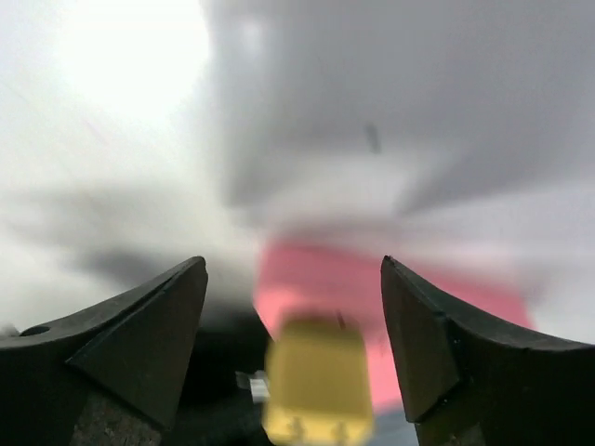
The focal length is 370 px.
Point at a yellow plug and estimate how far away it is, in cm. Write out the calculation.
Pixel: (319, 404)
Edges: (268, 382), (368, 383)
Size in the image = sqrt((368 - 268)^2 + (383 - 382)^2) = 100 px
True size: about 4.4 cm
Depth = focal length * true size / size in the image = 370 * 4.4 / 100 = 16.3 cm
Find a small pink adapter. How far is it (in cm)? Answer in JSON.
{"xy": [304, 281], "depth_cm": 17.0}
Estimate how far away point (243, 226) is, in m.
0.173
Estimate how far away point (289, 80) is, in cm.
11.8
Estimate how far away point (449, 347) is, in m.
0.076
